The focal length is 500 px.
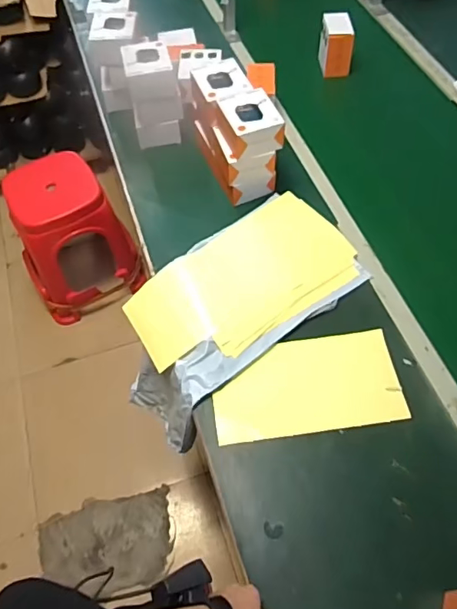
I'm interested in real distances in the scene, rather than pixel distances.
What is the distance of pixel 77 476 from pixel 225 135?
40.73 inches

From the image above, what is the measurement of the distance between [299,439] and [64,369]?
101.2 cm

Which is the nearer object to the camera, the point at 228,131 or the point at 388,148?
the point at 228,131

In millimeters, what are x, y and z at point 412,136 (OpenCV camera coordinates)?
(402, -367, 1092)

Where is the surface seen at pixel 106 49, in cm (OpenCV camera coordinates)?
(-27.7, -57.9, 111.5)

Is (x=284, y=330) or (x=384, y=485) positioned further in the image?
(x=284, y=330)

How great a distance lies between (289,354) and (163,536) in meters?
0.799

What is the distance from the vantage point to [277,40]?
53.02 inches

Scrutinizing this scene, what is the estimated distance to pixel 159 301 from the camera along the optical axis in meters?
0.927

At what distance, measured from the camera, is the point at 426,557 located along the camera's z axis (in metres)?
0.709

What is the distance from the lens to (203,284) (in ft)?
3.073

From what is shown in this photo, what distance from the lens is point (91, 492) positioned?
4.598 feet

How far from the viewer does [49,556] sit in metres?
1.311

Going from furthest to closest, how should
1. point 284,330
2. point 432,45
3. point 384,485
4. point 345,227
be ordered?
point 432,45 > point 345,227 > point 284,330 > point 384,485

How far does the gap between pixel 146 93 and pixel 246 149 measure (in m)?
0.274

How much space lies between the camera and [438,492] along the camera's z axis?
2.447 feet

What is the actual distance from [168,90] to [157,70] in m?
0.045

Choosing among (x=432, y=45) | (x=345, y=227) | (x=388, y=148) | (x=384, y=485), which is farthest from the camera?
(x=432, y=45)

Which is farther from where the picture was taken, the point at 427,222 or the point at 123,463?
the point at 123,463

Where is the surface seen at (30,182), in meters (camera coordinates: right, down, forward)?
(-0.580, -0.356, 1.440)

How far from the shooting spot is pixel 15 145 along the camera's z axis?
1805mm

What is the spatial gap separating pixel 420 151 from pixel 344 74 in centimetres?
30.3

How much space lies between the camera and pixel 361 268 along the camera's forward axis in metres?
0.952
